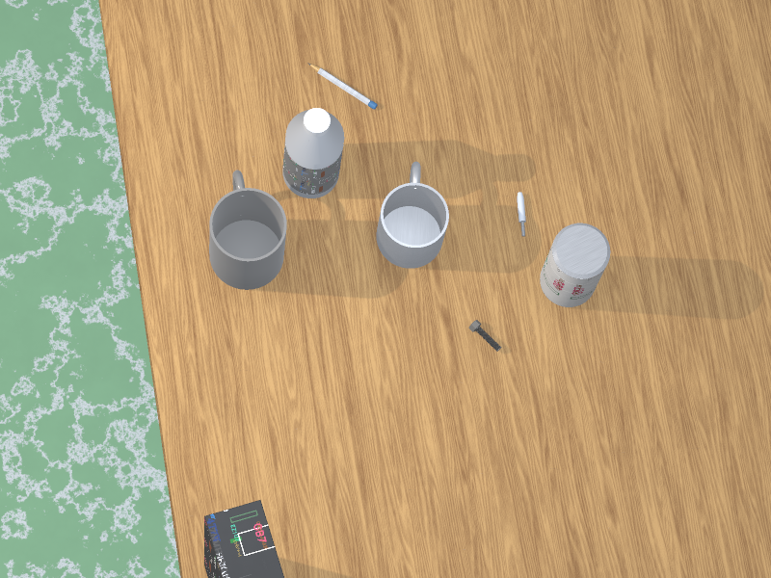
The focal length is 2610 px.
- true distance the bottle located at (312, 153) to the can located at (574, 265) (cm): 32
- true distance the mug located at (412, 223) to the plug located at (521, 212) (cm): 13
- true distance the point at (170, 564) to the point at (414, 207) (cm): 96
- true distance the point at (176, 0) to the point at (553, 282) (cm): 57
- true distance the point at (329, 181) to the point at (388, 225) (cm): 9
